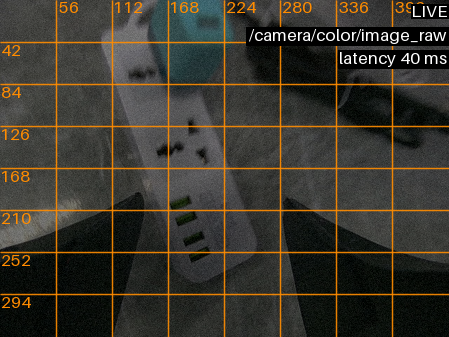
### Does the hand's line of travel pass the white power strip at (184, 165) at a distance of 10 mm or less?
nope

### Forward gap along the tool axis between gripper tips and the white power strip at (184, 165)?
Still 37 mm.

